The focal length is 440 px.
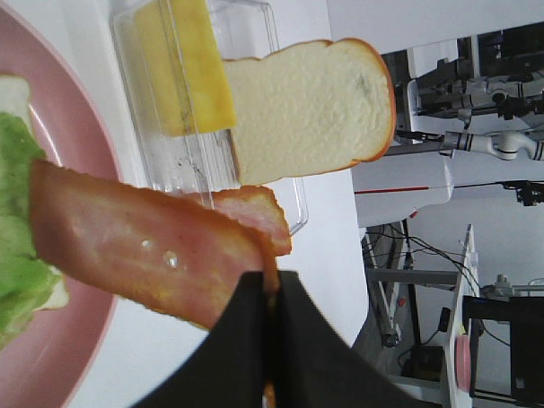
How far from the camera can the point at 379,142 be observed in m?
0.33

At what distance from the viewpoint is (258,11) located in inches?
13.80

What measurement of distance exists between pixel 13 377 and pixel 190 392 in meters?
0.17

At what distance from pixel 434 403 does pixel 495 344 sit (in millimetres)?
1407

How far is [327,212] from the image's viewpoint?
1.857 feet

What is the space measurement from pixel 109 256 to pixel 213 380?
114 millimetres

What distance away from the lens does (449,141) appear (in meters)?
1.39

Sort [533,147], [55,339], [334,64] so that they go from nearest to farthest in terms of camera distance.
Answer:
[55,339], [334,64], [533,147]

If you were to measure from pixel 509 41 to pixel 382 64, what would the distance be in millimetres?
3276

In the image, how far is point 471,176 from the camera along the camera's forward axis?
5.175 feet

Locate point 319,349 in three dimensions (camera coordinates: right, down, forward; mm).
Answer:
(8, 26, 81)

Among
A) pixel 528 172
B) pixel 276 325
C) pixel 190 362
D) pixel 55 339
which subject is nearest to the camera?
pixel 190 362

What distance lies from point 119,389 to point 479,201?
308.1cm

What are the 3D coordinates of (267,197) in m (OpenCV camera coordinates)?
(-0.003, -0.003, 0.242)

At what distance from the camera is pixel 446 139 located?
1400 millimetres

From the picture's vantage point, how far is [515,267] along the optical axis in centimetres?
299.7

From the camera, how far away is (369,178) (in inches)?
67.12

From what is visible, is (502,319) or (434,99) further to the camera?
(434,99)

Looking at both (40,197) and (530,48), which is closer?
(40,197)

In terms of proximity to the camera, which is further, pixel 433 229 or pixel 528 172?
pixel 433 229

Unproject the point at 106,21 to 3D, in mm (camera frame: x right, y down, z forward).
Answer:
(-102, -112, 269)

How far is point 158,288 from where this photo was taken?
16.4cm

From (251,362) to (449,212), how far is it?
127.58 inches
